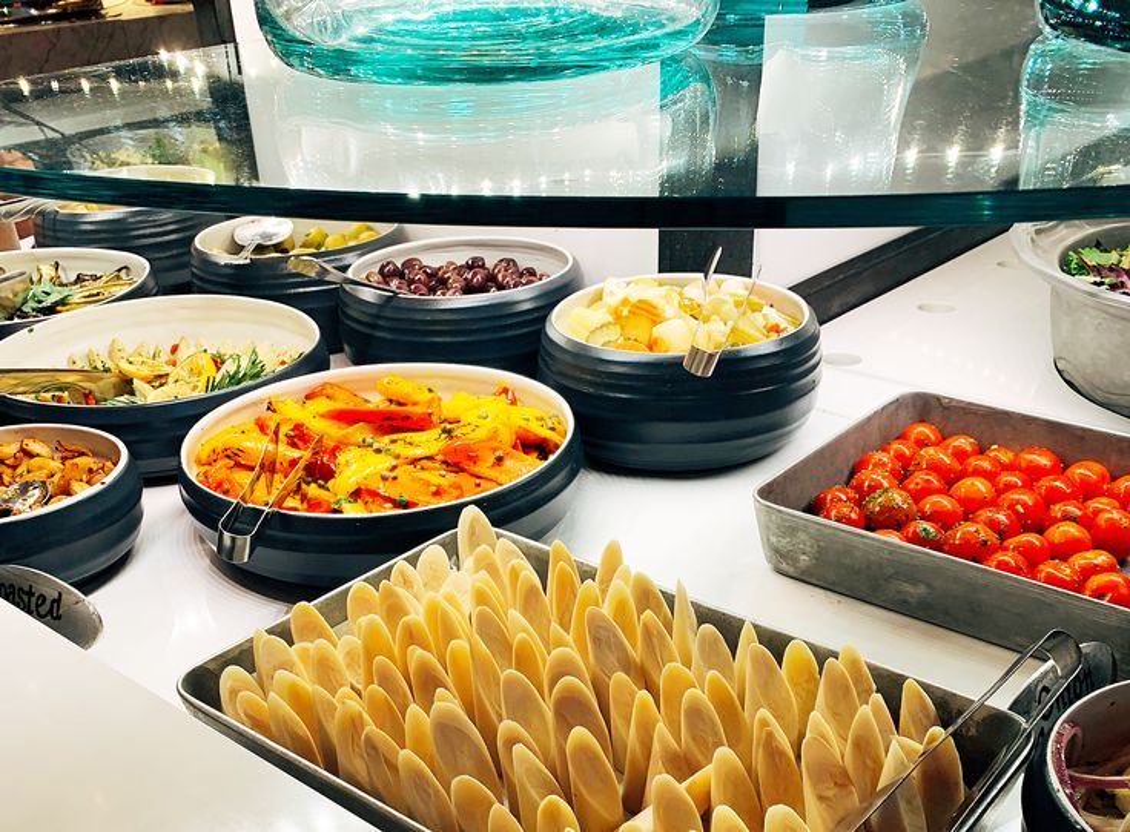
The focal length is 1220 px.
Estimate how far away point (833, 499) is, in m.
1.176
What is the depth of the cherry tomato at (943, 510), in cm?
114.6
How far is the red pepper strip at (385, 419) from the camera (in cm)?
135.0
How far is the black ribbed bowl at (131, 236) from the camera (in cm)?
190.6
